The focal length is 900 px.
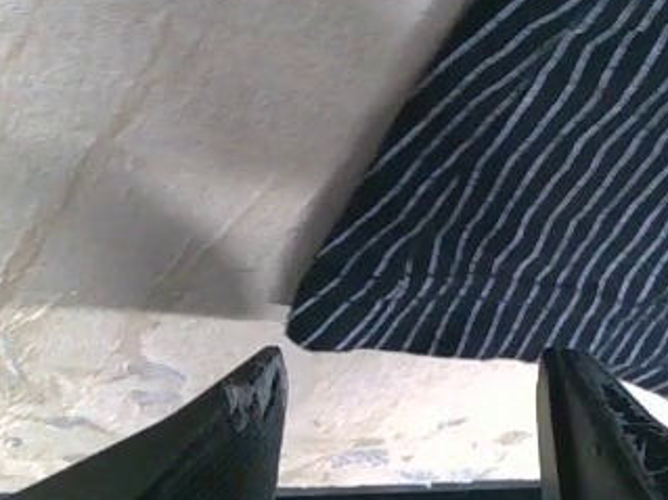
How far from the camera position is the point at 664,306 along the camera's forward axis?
0.176 metres

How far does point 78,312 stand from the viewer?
15.3 centimetres

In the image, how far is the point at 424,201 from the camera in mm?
146

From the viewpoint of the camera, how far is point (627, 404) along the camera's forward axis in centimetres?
11.4

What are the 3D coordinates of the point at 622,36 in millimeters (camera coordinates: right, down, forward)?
(44, -32, 130)

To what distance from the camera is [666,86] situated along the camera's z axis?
13.8 centimetres

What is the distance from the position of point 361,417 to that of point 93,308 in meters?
0.063

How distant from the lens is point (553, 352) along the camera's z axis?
0.158 m

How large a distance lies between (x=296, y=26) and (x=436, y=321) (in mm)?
65

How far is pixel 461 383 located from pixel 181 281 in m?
0.067

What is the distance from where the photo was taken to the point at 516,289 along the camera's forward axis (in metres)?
0.164

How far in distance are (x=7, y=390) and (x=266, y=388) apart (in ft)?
0.193

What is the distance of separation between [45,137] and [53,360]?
4.7cm

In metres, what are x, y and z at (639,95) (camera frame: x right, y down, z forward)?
(0.049, -0.025, 0.138)

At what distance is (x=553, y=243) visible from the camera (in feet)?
0.521

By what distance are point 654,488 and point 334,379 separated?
0.325 feet

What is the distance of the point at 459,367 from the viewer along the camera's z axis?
0.605 ft

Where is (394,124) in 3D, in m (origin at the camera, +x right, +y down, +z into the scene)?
(0.010, -0.019, 0.136)
